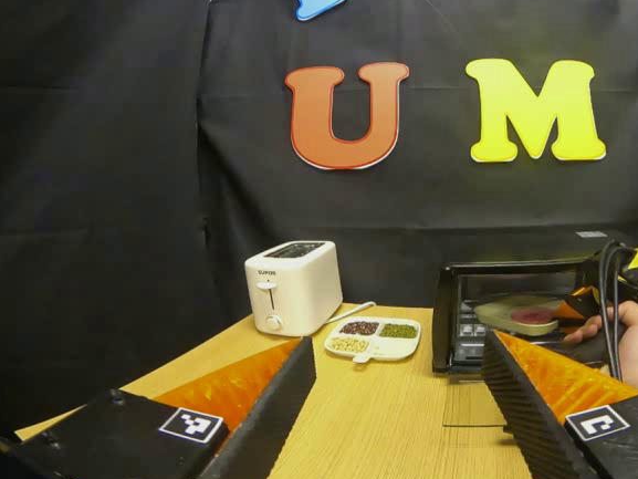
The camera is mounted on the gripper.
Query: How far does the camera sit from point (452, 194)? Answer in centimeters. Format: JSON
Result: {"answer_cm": 71.7}
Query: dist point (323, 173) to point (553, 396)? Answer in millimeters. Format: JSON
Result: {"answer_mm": 767}
